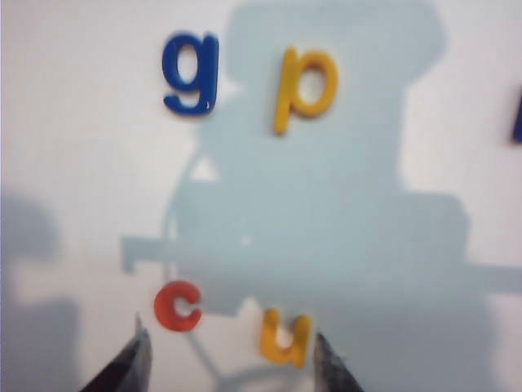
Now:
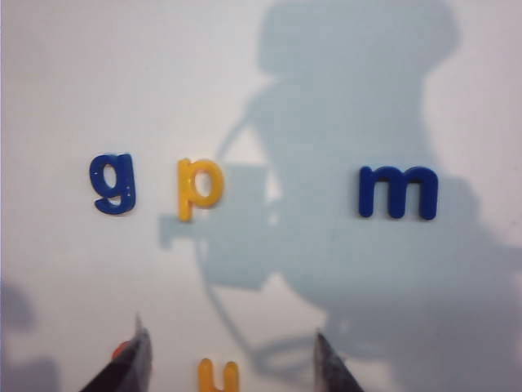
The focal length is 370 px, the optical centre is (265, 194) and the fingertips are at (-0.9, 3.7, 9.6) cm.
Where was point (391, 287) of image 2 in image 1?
out of view
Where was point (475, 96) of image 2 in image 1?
out of view
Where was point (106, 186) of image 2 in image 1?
[180, 78]
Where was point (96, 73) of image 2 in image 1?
out of view
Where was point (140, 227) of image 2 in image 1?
[217, 137]
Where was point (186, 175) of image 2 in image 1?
[293, 68]
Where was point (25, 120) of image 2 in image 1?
out of view
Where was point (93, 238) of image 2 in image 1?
[152, 147]
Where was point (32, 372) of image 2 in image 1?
[44, 313]
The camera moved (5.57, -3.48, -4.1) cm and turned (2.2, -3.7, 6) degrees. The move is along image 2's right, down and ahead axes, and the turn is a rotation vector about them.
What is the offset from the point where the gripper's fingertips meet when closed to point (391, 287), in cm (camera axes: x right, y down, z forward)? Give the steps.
Same point in image 1: out of view, so can't triangulate
Depth by eye ≈ 18.0 cm
Right of the camera = (x - centre x) * depth / focal length = (391 - 265) * 18.0 / 370 = 6.1 cm
Down from the camera = (y - centre y) * depth / focal length = (287 - 194) * 18.0 / 370 = 4.5 cm
Offset = (right, down, depth) - fingertips = (6.1, 4.5, 18.0) - (-0.9, 3.7, 9.6) = (7.0, 0.8, 8.4) cm
Would the fingertips close on that exact spot? no
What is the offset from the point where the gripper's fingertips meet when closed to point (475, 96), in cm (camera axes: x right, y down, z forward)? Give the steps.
Same point in image 1: out of view, so can't triangulate
Depth by eye ≈ 15.8 cm
Right of the camera = (x - centre x) * depth / focal length = (475 - 265) * 15.8 / 370 = 9.0 cm
Down from the camera = (y - centre y) * depth / focal length = (96 - 194) * 15.8 / 370 = -4.2 cm
Offset = (right, down, depth) - fingertips = (9.0, -4.2, 15.8) - (-0.9, 3.7, 9.6) = (9.9, -7.9, 6.2) cm
Would the fingertips close on that exact spot? no
